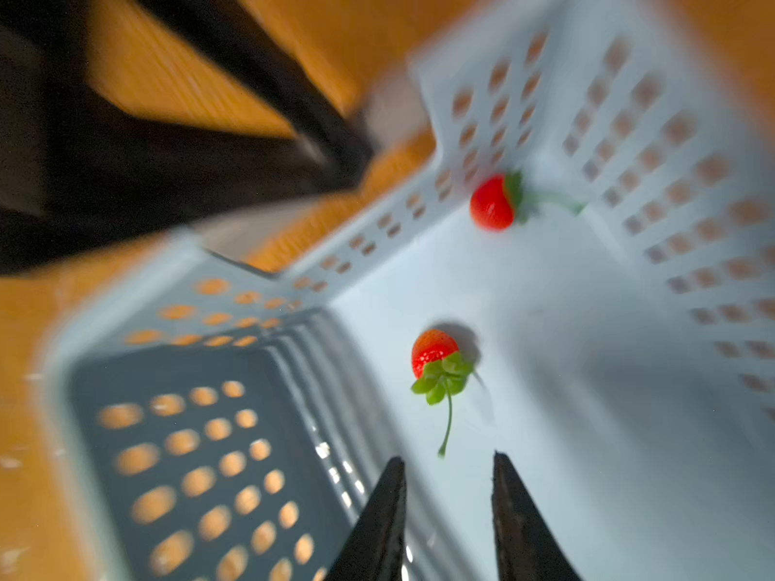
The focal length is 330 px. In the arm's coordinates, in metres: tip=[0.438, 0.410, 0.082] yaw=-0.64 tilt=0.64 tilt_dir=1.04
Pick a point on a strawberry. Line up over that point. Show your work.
Strawberry: at (442, 370)
Spot straight below the gripper: (448, 422)
Offset right in the picture ≈ -0.002 m
Offset up in the picture ≈ 0.025 m
Picture right, in the arm's axes = (cos(yaw), sin(yaw)) = (cos(-0.64), sin(-0.64)) = (0.802, -0.597)
Picture up, in the arm's axes = (-sin(yaw), cos(yaw)) = (0.597, 0.802)
Move = offset right × picture right + offset up × picture up = -0.002 × (0.802, -0.597) + 0.025 × (0.597, 0.802) = (0.013, 0.021) m
New position = tip + move = (0.438, 0.410) + (0.013, 0.021) = (0.451, 0.431) m
Distance to move = √(0.013² + 0.021²) = 0.025 m
Lined up before the move (within 0.02 m)? 0.025 ≥ 0.02, so no
